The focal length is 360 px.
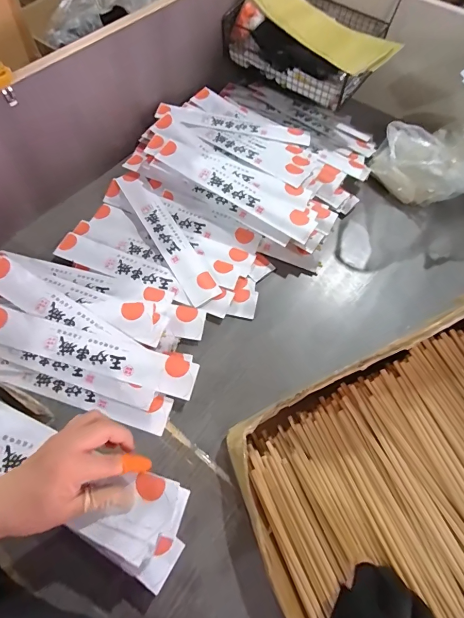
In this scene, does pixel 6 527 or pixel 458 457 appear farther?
pixel 458 457

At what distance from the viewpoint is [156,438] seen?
1.474ft

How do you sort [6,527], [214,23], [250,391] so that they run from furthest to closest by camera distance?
[214,23]
[250,391]
[6,527]

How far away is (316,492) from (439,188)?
1.729 ft

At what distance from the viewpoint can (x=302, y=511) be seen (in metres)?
0.38

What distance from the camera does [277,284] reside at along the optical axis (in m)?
0.55

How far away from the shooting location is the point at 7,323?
0.47m

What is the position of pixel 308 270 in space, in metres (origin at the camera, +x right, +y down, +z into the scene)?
(0.120, -0.063, 0.560)

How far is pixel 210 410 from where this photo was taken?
1.535ft

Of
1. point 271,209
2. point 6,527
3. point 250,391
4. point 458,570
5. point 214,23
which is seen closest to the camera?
point 6,527

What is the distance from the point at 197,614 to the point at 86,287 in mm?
404

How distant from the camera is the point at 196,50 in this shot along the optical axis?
0.64 metres

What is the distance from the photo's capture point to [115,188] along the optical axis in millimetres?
602

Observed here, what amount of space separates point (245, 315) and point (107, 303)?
19.5 cm

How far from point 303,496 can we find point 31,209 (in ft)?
1.87

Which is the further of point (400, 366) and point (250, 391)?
point (250, 391)

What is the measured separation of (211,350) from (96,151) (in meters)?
0.40

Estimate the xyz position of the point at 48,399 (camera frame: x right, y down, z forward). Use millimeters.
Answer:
(-232, 113, 458)

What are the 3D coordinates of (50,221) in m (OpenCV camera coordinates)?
(-0.313, -0.153, 0.608)

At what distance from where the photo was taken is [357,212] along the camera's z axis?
62.2 centimetres

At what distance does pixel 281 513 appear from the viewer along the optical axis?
39.0 centimetres

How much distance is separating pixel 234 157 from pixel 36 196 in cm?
32.9
